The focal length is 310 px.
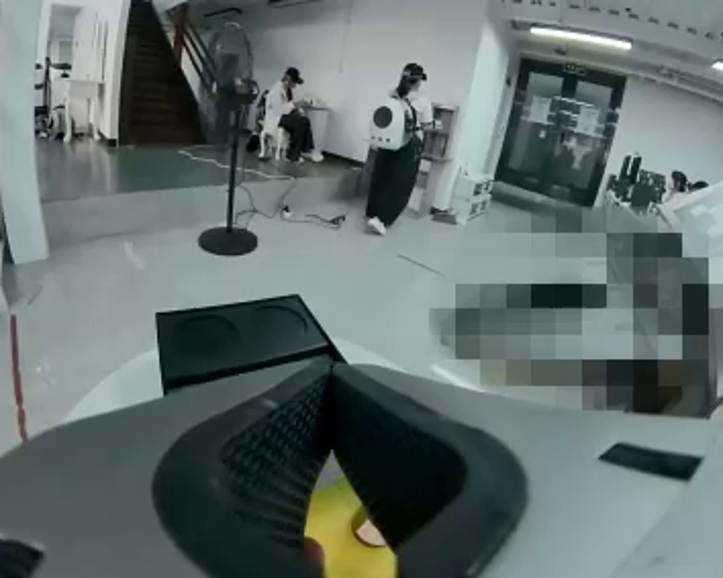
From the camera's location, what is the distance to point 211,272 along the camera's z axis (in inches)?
68.37

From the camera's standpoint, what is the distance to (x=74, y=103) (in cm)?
245.0

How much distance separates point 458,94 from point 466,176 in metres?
0.986

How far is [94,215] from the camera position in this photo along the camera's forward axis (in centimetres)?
156.4

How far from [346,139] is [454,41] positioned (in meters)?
1.860

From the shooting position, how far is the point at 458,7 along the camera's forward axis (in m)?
2.444

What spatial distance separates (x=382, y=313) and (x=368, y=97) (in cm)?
298.9

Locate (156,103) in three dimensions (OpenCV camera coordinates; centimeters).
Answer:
(-294.0, -248.4, 325.7)

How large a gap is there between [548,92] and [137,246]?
20.351ft

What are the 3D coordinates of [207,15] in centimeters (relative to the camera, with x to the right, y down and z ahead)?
(-288.7, -492.1, 379.2)

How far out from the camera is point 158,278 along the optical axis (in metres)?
1.549

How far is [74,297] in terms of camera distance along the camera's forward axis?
1220 mm

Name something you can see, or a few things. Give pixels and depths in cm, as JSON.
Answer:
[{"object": "black box", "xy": [242, 338], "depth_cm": 37.1}]

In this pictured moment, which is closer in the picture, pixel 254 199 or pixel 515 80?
pixel 254 199

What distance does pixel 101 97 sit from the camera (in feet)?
8.035

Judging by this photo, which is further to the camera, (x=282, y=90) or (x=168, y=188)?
(x=282, y=90)

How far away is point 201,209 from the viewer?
2.167 m

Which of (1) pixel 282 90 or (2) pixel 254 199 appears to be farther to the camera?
(1) pixel 282 90
